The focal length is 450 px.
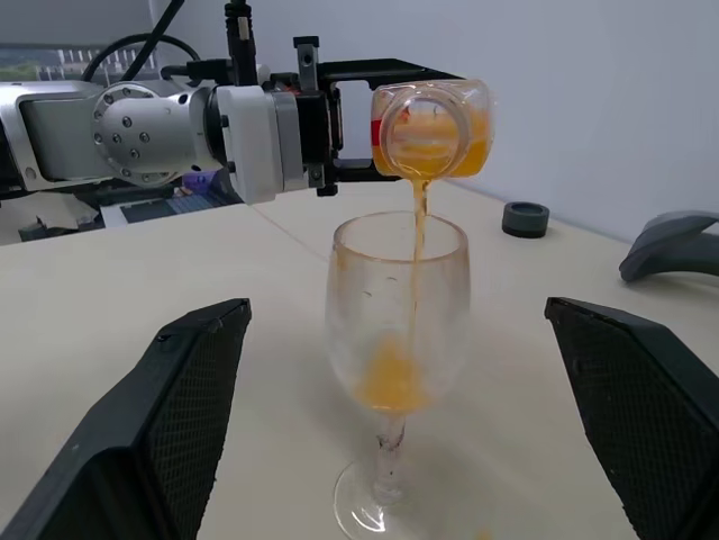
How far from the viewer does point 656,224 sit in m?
0.461

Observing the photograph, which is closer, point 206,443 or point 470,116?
point 206,443

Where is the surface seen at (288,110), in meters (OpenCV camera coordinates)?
(-0.030, -0.073, 0.202)

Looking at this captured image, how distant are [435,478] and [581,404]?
0.208 m

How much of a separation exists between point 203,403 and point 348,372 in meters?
0.134

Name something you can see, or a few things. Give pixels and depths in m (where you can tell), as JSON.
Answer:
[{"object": "orange drink", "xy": [419, 230]}, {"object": "small dark cap", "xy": [524, 218], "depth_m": 0.577}]

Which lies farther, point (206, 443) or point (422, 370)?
point (422, 370)

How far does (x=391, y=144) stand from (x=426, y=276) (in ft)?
0.195

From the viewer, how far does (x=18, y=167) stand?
23.0 cm

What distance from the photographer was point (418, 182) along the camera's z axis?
20.3 cm

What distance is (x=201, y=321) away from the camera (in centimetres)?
8.0

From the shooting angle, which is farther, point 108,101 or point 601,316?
point 108,101

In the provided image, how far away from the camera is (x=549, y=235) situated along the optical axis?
0.605 m

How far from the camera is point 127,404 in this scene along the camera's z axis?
2.41 inches

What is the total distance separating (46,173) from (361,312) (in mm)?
189

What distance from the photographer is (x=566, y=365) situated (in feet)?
0.310

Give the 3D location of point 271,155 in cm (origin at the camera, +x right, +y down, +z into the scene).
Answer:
(-3.7, -5.2, 20.2)

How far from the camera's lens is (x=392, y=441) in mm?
239
